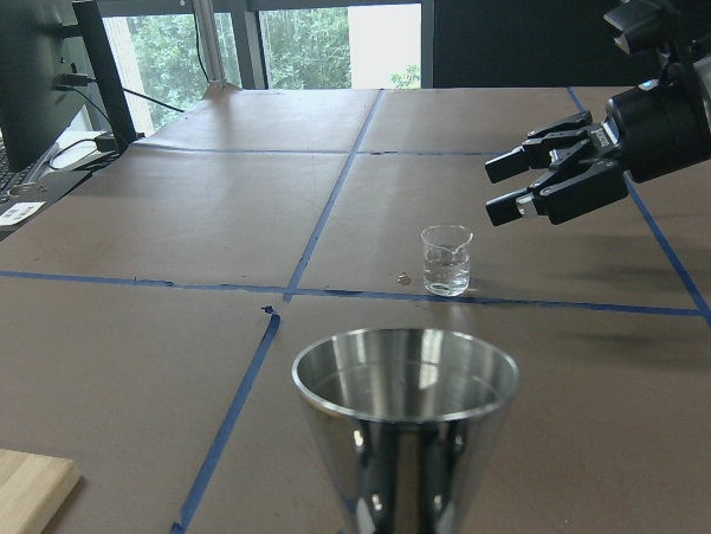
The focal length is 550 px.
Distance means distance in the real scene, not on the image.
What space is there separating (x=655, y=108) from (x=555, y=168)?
0.305ft

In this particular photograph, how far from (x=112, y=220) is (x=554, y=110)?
2.630ft

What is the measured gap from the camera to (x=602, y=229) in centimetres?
65.0

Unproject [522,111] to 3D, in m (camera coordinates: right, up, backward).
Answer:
(0.318, 0.296, -1.047)

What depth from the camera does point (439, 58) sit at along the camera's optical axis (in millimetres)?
1677

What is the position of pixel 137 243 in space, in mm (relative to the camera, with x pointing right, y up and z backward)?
(-268, 29, -678)

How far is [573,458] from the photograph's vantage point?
0.379m

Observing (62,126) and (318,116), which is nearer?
(62,126)

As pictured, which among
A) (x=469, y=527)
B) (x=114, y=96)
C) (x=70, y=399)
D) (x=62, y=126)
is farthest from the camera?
(x=114, y=96)

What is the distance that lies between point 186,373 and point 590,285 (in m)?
0.397

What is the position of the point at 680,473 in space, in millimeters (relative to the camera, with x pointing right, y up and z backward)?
(217, -138, -365)

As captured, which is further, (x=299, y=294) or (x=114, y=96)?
(x=114, y=96)

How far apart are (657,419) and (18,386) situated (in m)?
0.515

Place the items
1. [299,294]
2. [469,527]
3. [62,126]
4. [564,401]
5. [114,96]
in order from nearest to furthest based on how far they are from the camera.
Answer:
1. [469,527]
2. [564,401]
3. [299,294]
4. [62,126]
5. [114,96]

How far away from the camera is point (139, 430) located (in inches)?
16.62

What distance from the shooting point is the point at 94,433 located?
422 millimetres

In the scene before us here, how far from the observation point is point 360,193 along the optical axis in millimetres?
772

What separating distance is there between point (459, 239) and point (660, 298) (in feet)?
0.654

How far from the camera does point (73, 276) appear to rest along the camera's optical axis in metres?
0.621

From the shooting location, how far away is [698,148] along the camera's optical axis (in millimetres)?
402

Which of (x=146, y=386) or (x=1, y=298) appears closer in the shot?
(x=146, y=386)

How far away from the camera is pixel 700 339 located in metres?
0.475

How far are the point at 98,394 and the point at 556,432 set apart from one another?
36.4 cm
